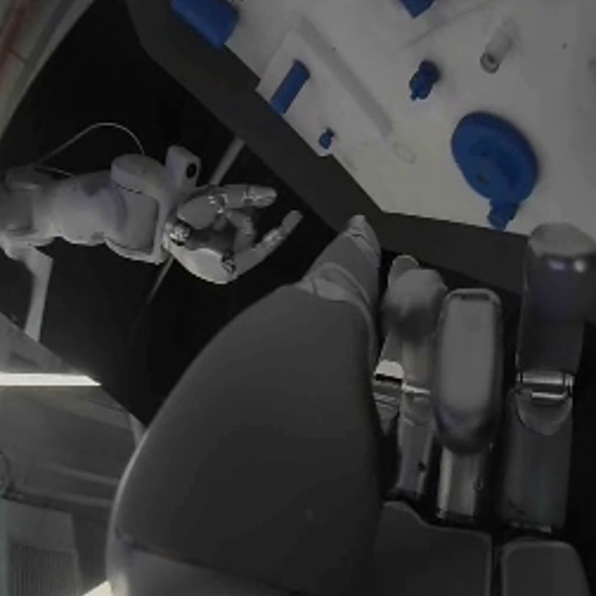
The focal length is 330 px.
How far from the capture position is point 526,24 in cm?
9.0

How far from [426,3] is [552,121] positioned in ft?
0.244

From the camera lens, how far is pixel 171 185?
0.380 meters

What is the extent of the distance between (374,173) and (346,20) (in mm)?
169

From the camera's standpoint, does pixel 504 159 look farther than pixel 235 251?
No

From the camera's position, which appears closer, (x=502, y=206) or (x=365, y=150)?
(x=502, y=206)

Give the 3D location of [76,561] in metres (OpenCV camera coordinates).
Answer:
(-1.615, 1.486, 1.686)

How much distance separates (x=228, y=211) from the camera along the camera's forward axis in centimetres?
36.1

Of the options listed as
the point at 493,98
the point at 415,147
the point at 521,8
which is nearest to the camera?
the point at 521,8

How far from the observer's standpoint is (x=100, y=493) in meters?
2.227

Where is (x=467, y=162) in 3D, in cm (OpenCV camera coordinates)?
(10.4, -6.9, 17.5)

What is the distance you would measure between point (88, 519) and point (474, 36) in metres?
2.972

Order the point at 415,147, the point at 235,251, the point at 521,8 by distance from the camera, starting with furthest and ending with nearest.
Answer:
the point at 235,251 → the point at 415,147 → the point at 521,8

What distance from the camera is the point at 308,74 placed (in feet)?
0.771

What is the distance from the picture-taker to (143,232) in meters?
0.389

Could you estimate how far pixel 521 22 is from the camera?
0.091 m

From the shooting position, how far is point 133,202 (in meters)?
0.374

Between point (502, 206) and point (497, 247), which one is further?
point (497, 247)

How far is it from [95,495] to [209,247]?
2.773m

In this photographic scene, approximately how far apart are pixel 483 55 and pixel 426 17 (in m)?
0.033

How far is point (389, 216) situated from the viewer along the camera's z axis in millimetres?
410

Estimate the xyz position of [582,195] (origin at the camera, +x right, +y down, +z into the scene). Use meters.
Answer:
(0.152, -0.046, 0.126)

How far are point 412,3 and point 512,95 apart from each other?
6.2cm
